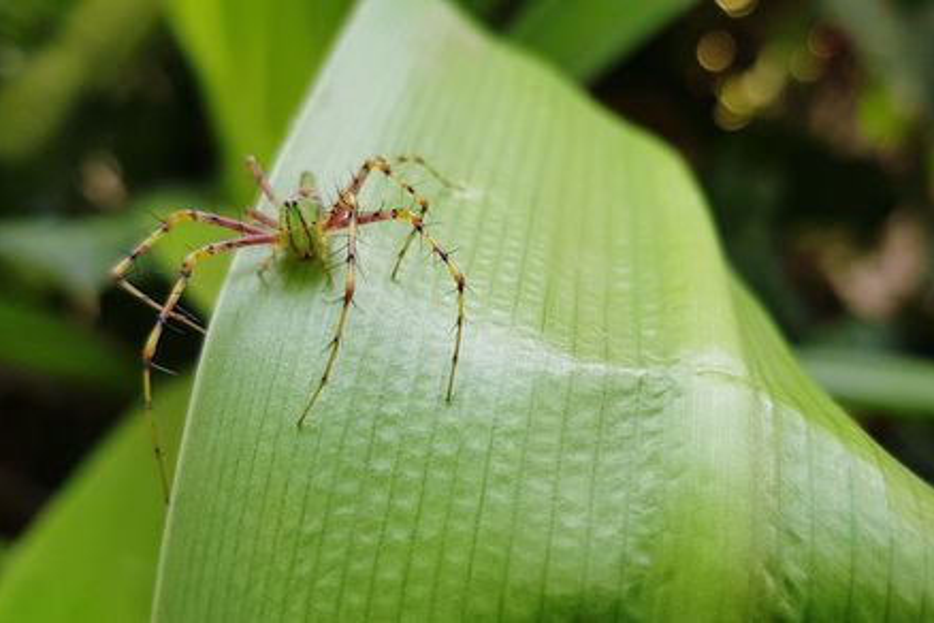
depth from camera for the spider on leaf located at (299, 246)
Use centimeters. Somewhere near 15.9 cm.
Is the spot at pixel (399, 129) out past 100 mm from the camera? yes
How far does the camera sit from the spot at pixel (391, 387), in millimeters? 130 mm, roughly.
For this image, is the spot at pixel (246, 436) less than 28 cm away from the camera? yes
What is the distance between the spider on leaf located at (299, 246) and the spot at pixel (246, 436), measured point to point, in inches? Approximately 1.3 in.
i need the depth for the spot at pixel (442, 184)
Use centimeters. Depth: 15.4 cm.
